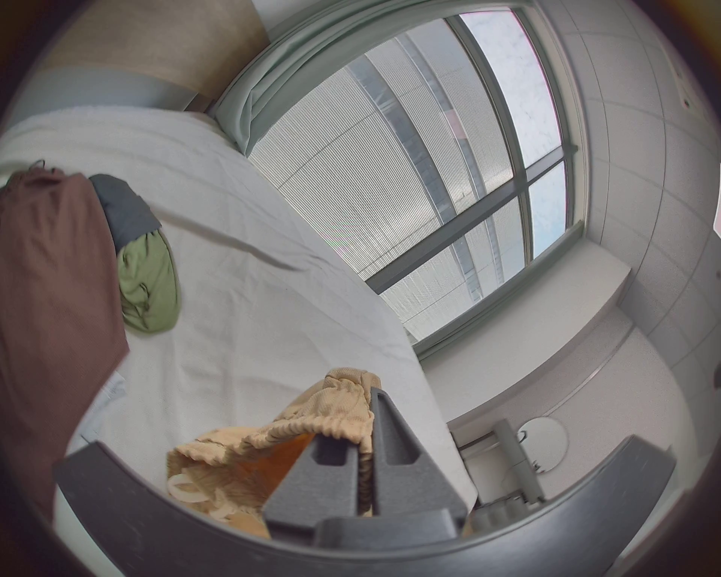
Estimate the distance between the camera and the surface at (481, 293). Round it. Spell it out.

Six feet.

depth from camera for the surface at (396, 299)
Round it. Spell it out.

Five feet.

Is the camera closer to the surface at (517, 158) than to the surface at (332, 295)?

No.

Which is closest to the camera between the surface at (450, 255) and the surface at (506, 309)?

The surface at (450, 255).

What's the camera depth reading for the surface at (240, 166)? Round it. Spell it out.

Two feet.

